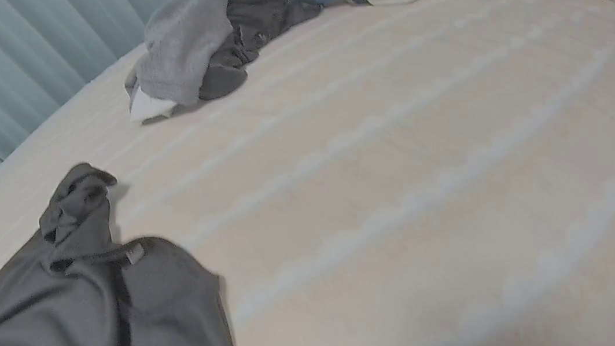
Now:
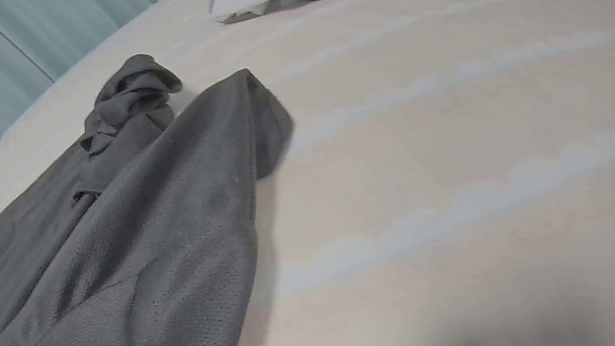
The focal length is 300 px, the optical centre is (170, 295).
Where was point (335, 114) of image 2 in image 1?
[210, 221]
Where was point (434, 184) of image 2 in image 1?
[266, 269]
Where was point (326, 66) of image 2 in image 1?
[208, 175]
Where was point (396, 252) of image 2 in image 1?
[240, 320]
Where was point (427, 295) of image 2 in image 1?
[257, 344]
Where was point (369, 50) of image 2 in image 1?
[239, 156]
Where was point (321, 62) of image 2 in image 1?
[206, 171]
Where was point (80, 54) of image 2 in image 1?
[23, 133]
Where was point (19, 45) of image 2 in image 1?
out of view
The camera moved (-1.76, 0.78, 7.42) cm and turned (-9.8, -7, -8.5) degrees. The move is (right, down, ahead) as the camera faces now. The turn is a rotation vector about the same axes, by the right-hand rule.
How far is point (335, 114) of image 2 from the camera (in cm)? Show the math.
In image 1: (210, 221)
Lens distortion: too large to triangulate
Depth by eye ≈ 12.7 cm
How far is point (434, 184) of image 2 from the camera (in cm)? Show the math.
In image 1: (266, 269)
Lens distortion: too large to triangulate
Depth by eye ≈ 8.5 cm
